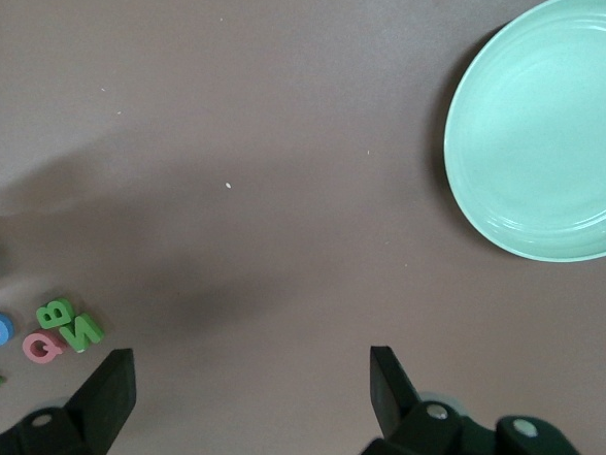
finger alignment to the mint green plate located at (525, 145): right by 0.209 m / up by 0.092 m
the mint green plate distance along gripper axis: 0.162 m
